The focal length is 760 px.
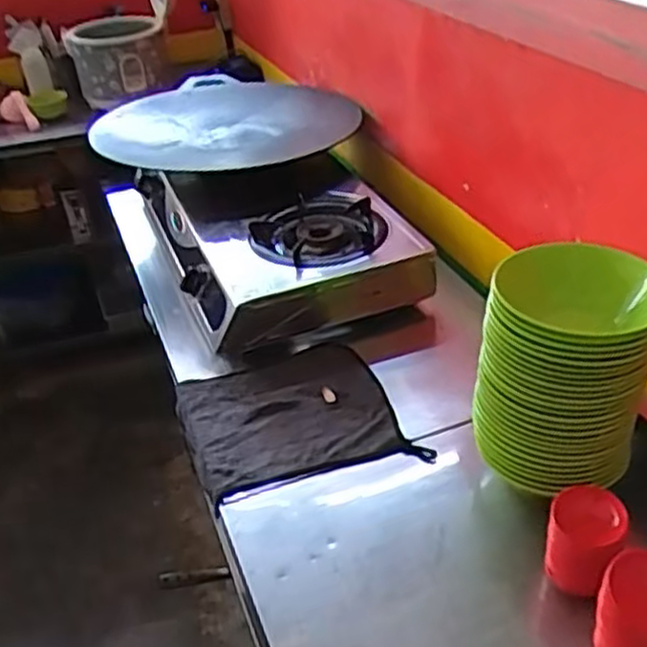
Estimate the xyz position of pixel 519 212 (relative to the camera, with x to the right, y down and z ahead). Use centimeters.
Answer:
(31.8, -18.0, 123.1)

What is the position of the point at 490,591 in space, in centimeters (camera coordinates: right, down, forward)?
(17.7, 28.4, 79.8)

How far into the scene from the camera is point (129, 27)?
2.491m

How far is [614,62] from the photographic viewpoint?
925mm

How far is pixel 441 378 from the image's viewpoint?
3.639 feet

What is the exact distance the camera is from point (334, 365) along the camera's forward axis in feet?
3.754

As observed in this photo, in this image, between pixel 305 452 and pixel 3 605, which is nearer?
pixel 305 452

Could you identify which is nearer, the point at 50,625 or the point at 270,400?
the point at 270,400

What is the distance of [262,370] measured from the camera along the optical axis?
1.147 metres

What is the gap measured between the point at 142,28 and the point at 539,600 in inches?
82.40

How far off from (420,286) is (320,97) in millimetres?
729

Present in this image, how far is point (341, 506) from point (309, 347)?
1.018 ft

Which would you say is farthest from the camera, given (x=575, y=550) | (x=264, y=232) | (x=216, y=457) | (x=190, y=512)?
(x=190, y=512)

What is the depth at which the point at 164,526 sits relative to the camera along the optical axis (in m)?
2.048

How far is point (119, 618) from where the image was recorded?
191.9 centimetres

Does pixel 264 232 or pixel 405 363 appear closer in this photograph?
pixel 405 363

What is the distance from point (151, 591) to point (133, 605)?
64 mm

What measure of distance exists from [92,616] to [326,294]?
1302 millimetres

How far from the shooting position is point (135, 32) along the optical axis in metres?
2.474

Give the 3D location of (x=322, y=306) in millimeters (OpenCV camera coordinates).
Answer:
(-1, -27, 1191)

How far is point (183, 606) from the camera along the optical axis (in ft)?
5.967

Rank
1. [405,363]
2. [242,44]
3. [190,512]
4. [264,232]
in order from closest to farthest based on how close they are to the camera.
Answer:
[405,363] → [264,232] → [190,512] → [242,44]

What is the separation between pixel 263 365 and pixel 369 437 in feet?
0.760
